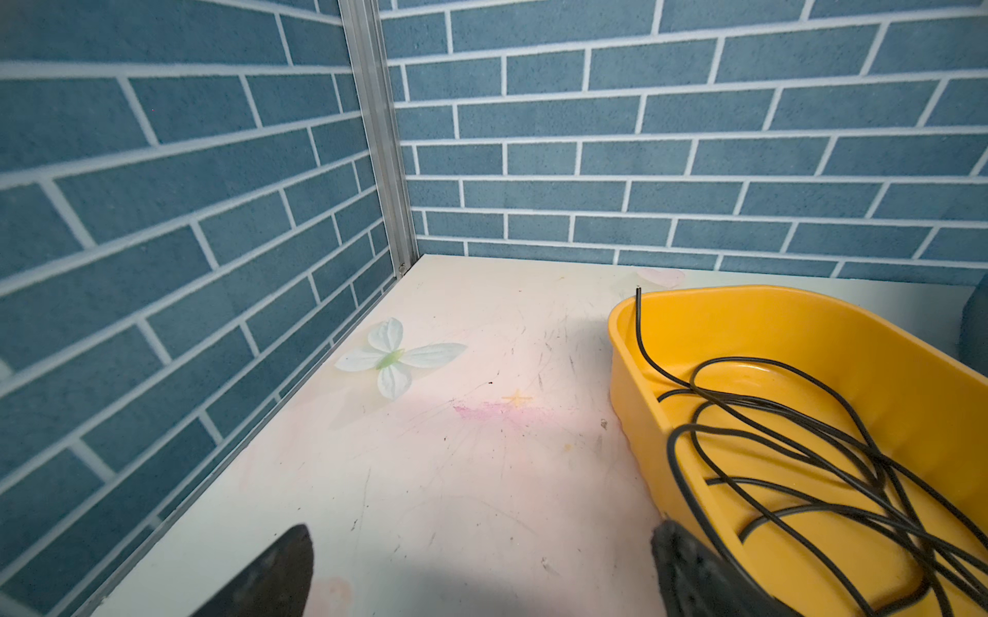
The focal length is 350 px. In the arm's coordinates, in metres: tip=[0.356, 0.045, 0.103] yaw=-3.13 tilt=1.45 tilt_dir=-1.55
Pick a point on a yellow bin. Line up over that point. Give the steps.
Yellow bin: pixel (852, 354)
Going straight down, the gripper lands: below the image
Offset right in the image ≈ 0.248 m
Offset up in the image ≈ 0.133 m
Image right, in the arm's axes = (cos(yaw), sin(yaw)) = (cos(-3.13), sin(-3.13)) = (-1.000, -0.012)
Image up, in the arm's axes = (-sin(yaw), cos(yaw)) = (0.012, -1.000)
Move = offset right · image right + offset up · image up = 0.248 · (-1.000, -0.012) + 0.133 · (0.012, -1.000) = (-0.246, -0.136) m
Target = tip + move = (0.356, 0.045) + (-0.246, -0.136) = (0.110, -0.091) m
Length of the move = √((-0.246)² + (-0.136)²) = 0.281 m
Lined up before moving (within 0.02 m)? 0.281 ≥ 0.02, so no
